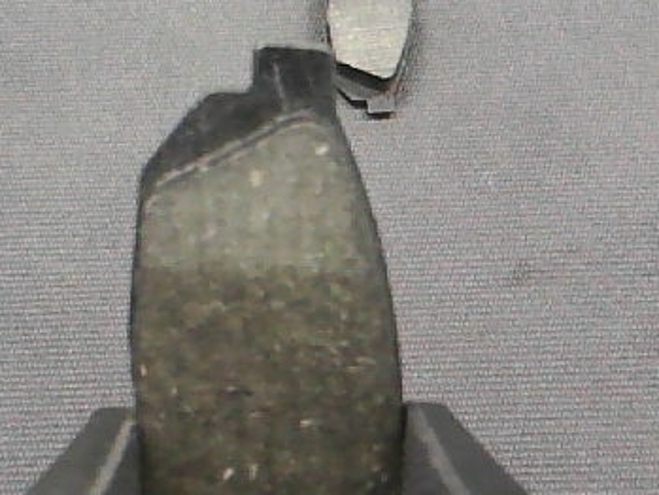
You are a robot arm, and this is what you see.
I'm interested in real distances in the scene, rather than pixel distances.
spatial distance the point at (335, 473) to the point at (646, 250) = 25.2 cm
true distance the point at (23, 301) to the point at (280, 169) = 22.2 cm
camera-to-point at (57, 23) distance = 36.8 cm
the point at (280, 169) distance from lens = 11.7 cm
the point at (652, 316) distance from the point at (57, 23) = 24.9 cm
